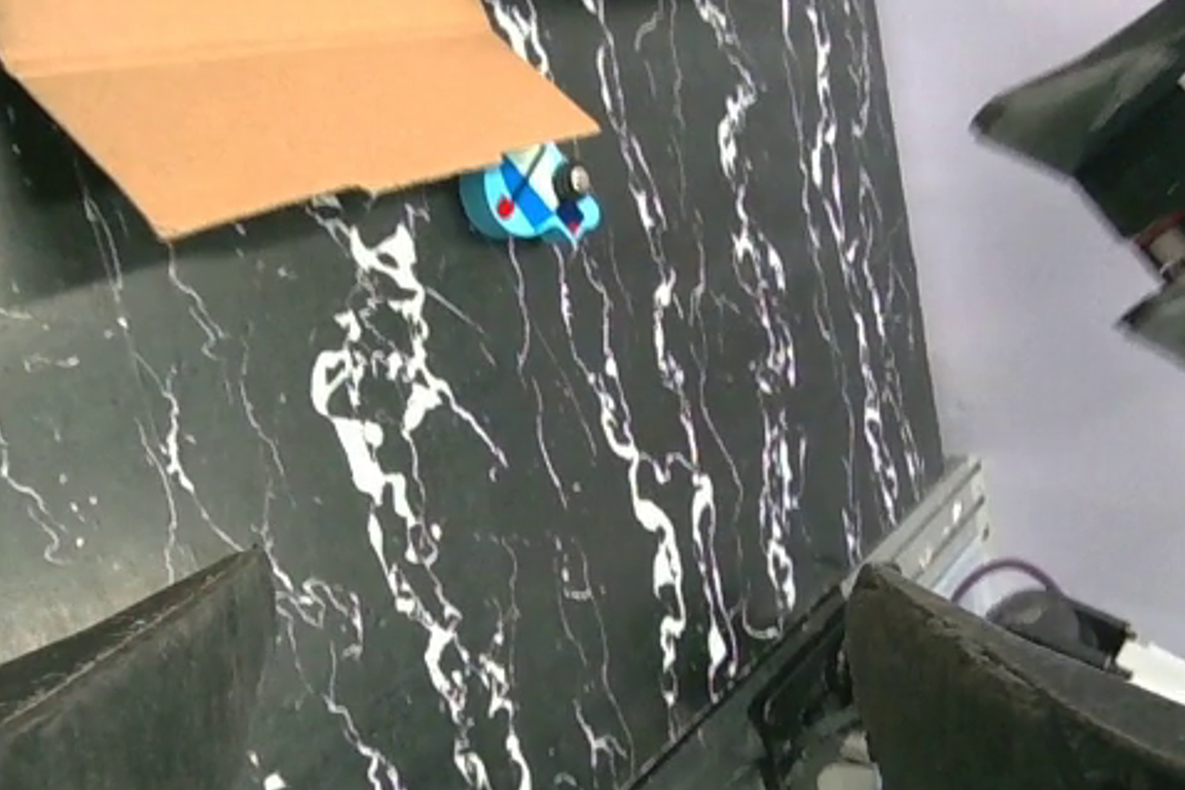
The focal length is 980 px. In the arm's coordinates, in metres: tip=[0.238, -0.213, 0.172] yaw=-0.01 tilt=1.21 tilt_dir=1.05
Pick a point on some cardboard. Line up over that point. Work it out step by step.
Cardboard: pixel (254, 31)
Going straight down, the gripper lands at: (74, 562)
Gap right in the picture ≈ 0.039 m
Gap up in the picture ≈ 0.155 m
Picture right, in the arm's axes = (cos(yaw), sin(yaw)) = (cos(-0.01), sin(-0.01)) = (1.000, -0.010)
Picture up, in the arm's axes = (-sin(yaw), cos(yaw)) = (0.010, 1.000)
Move = gap right × picture right + gap up × picture up = 0.039 × (1.000, -0.010) + 0.155 × (0.010, 1.000) = (0.041, 0.155) m
Goal = tip + move = (0.238, -0.213) + (0.041, 0.155) = (0.279, -0.058) m
Length of the move = √(0.041² + 0.155²) = 0.160 m
Lined up to begin with (within 0.02 m)? 0.160 ≥ 0.02, so no
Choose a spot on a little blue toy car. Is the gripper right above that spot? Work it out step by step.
Little blue toy car: pixel (530, 197)
Going straight down, the gripper lands at: (74, 562)
Gap right in the picture ≈ 0.150 m
Gap up in the picture ≈ 0.133 m
Picture right, in the arm's axes = (cos(yaw), sin(yaw)) = (cos(-0.01), sin(-0.01)) = (1.000, -0.010)
Picture up, in the arm's axes = (-sin(yaw), cos(yaw)) = (0.010, 1.000)
Move = gap right × picture right + gap up × picture up = 0.150 × (1.000, -0.010) + 0.133 × (0.010, 1.000) = (0.151, 0.132) m
Goal = tip + move = (0.238, -0.213) + (0.151, 0.132) = (0.389, -0.081) m
Length of the move = √(0.151² + 0.132²) = 0.201 m
Lined up (within 0.02 m)? 0.201 ≥ 0.02, so no
